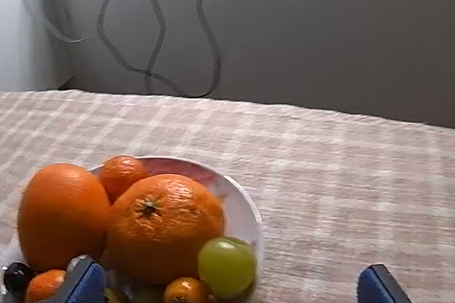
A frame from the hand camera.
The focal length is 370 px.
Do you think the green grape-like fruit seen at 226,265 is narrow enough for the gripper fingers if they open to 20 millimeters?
No
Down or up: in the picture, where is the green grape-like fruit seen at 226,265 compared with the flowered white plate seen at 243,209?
Down
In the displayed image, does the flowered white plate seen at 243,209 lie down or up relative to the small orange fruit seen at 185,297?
Up
